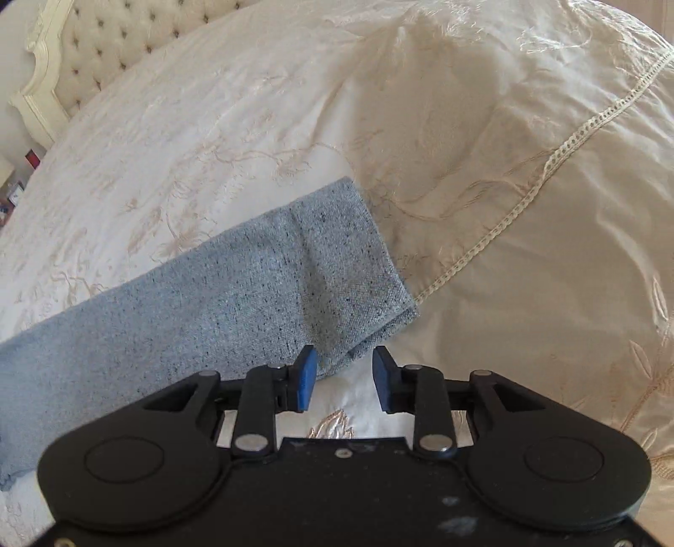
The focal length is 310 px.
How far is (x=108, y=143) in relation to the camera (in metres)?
0.568

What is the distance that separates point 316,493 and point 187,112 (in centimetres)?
63.6

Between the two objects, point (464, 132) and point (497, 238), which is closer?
point (497, 238)

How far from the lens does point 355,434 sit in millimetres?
166

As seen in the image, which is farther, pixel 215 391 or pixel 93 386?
pixel 93 386

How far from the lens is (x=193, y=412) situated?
63mm

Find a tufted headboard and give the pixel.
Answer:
(105, 46)

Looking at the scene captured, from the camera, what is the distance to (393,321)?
18.4 cm

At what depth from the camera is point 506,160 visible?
6.57 inches

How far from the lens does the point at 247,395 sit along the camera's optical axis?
0.243 feet

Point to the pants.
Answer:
(337, 269)

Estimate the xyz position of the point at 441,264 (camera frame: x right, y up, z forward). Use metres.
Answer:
(0.060, 0.008, 0.191)

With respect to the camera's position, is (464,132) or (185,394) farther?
(464,132)

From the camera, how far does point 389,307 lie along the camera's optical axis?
0.184 metres

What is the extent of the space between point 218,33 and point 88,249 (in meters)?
1.048

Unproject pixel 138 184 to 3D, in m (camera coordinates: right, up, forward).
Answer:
(-0.315, 0.141, 0.382)

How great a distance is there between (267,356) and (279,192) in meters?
0.159

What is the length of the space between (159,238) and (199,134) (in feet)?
0.663

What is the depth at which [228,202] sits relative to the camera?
0.985ft
